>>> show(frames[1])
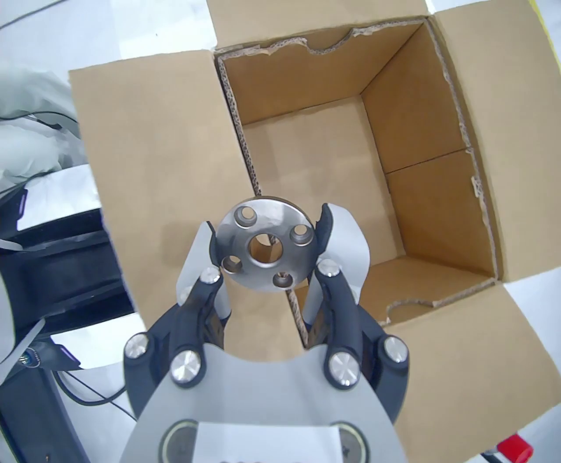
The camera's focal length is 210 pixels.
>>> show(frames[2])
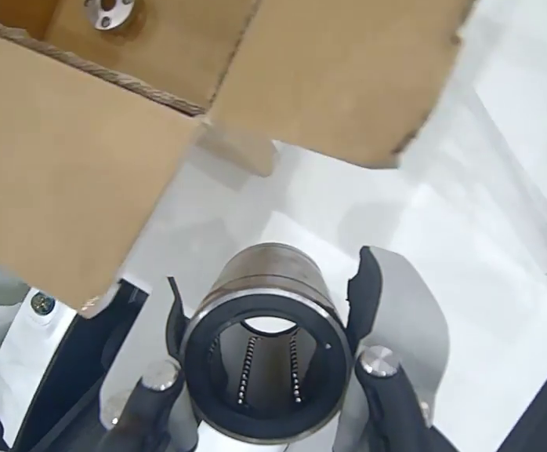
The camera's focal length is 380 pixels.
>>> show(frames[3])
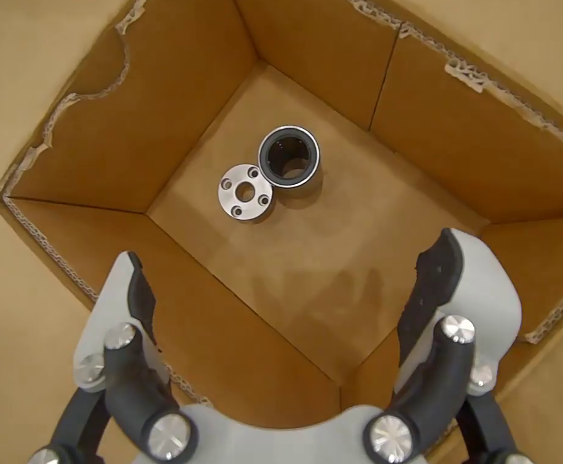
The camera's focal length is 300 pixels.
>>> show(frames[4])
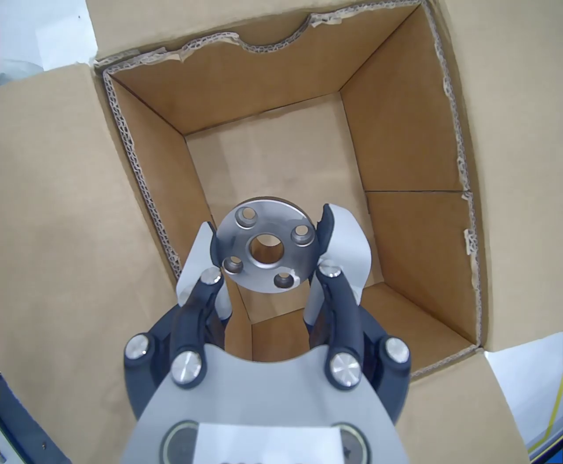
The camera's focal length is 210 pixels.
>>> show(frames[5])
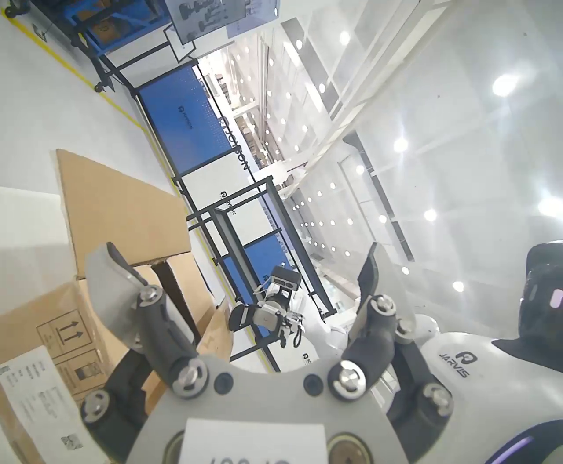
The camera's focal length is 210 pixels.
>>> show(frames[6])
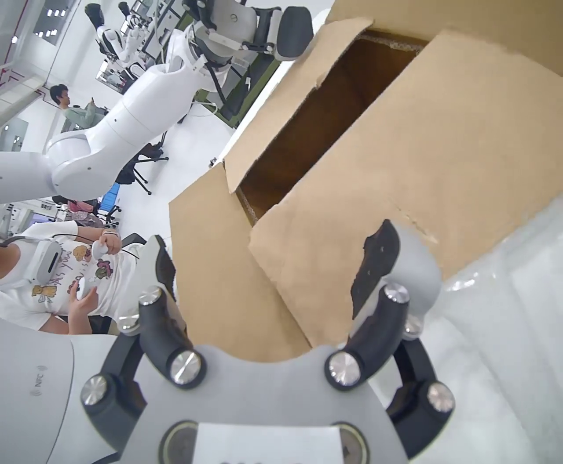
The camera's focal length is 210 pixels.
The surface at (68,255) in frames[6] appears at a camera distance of 29.6 inches.
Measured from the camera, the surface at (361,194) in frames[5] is 226.2 inches away.
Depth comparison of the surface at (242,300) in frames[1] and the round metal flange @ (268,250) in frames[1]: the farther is the surface at (242,300) in frames[1].
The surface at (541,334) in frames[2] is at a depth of 11.9 inches.
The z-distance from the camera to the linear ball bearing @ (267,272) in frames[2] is 4.2 inches.
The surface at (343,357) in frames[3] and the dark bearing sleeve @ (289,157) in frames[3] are 8.2 inches apart.
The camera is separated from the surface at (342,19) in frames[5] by 151.4 inches.
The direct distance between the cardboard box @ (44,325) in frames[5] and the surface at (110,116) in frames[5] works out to 106.7 inches.
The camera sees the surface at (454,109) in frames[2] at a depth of 13.1 inches.
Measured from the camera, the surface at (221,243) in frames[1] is 4.5 inches away.
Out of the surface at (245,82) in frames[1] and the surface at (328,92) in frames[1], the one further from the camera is the surface at (328,92) in frames[1].
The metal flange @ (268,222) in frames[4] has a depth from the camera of 4.3 inches.
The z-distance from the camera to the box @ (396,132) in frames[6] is 6.1 inches.
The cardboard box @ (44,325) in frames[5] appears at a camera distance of 7.2 inches.
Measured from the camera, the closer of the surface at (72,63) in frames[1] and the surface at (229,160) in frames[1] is the surface at (229,160) in frames[1].
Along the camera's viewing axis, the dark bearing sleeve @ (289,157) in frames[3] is 11.0 inches out.
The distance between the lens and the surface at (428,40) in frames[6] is 5.9 inches.
